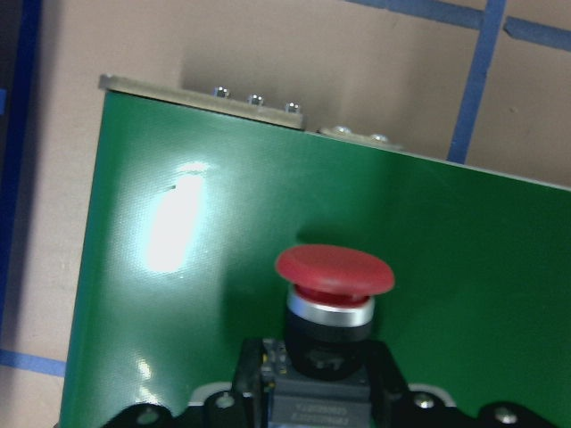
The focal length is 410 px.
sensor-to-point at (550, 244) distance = 16.4 centimeters
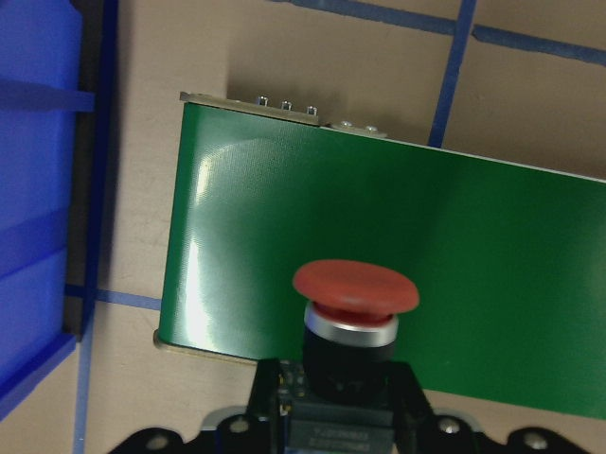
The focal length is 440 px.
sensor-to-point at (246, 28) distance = 30.3 centimeters
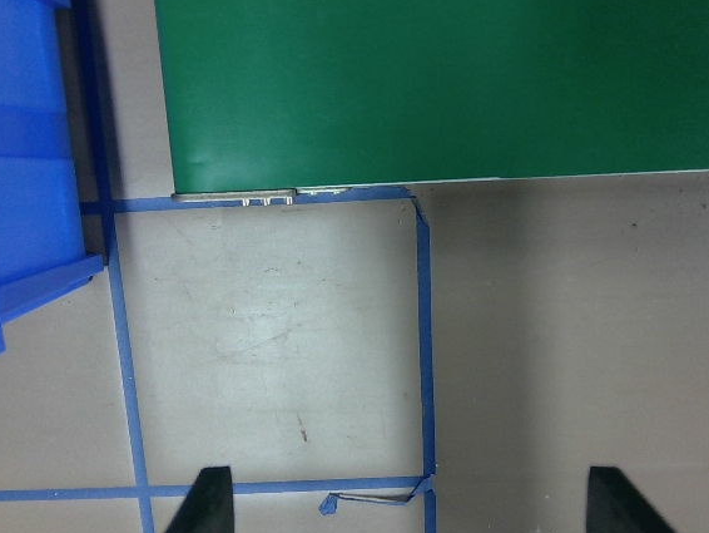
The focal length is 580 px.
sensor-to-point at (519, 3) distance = 34.5 centimeters
